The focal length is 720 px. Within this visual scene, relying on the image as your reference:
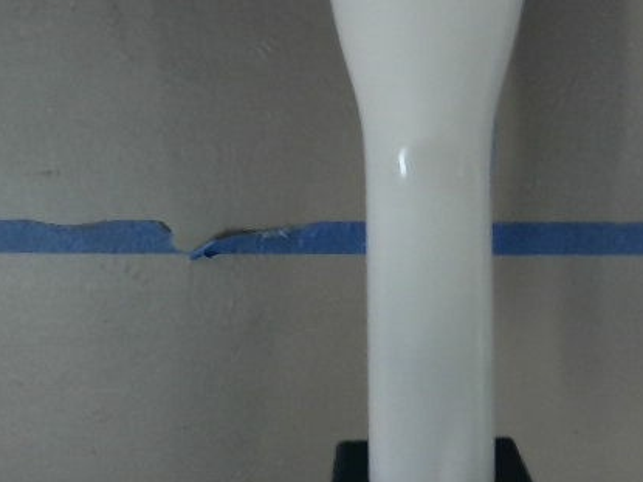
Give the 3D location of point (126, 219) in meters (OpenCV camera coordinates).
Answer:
(-0.054, -0.006, 0.203)

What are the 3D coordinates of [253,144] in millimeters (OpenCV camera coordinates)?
(-18, -26, 193)

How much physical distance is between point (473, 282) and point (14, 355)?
0.150 meters

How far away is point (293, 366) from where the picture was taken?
0.710 ft

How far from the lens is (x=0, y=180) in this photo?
201 mm

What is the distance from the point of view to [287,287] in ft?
0.680

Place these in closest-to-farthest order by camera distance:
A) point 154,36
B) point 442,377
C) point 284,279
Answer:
point 442,377
point 154,36
point 284,279

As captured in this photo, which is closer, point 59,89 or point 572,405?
point 59,89

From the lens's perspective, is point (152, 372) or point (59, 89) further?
point (152, 372)

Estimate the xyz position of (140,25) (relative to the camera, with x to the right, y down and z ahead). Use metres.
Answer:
(-0.046, -0.054, 0.183)

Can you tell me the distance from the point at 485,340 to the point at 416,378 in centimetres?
1.6

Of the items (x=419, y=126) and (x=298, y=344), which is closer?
(x=419, y=126)

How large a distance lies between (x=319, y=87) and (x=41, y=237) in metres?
0.089

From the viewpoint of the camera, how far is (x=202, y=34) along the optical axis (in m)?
0.183

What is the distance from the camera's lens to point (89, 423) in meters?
0.228

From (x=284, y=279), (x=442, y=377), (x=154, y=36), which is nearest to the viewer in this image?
(x=442, y=377)

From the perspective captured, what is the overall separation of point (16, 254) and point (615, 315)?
0.565 ft

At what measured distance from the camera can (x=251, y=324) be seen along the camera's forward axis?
212 mm

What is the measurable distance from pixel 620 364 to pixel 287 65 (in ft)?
0.428

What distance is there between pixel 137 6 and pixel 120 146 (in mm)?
37

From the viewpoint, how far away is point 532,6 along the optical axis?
0.176 metres

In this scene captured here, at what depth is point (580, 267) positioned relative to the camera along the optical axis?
0.200 meters

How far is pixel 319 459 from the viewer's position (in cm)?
22.8
